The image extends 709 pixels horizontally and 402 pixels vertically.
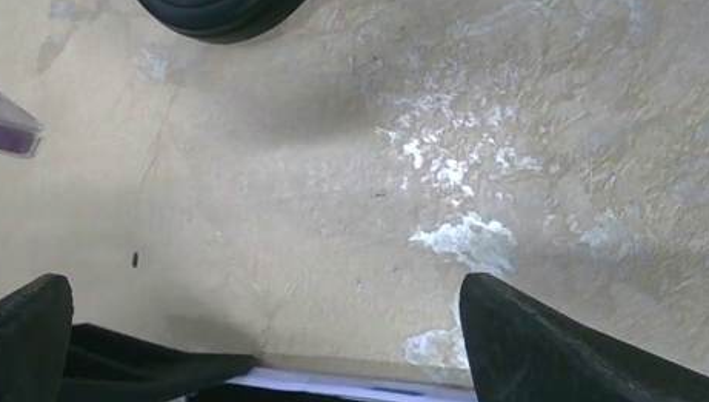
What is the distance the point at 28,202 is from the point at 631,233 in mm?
286

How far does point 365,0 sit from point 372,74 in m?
0.025

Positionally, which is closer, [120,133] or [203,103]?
[203,103]

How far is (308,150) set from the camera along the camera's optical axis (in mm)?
243

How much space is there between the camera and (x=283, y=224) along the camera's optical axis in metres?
0.249

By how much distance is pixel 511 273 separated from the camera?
0.207 m

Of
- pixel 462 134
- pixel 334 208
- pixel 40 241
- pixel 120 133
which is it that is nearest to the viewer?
pixel 462 134

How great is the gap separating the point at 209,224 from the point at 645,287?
15.9 centimetres

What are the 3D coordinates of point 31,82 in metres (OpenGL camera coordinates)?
(-0.167, 0.061, -0.329)

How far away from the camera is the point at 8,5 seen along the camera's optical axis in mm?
337

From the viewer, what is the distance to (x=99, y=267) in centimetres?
30.7

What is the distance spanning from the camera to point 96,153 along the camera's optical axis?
0.304 m

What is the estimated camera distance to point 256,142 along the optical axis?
0.254 meters

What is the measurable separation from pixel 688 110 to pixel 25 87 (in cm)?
30.0

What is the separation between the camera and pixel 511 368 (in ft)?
0.402

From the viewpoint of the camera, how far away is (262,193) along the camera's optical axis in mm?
254

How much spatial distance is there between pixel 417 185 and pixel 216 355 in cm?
10.6

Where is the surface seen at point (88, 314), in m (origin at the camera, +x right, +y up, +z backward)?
(-0.130, -0.056, -0.313)

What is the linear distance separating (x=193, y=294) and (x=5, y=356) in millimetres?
172

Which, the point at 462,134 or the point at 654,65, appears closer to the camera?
the point at 654,65

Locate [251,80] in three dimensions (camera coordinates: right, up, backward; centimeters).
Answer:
(-4.0, 4.6, -25.4)

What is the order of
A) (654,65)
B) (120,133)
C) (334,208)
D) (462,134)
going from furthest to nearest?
(120,133)
(334,208)
(462,134)
(654,65)
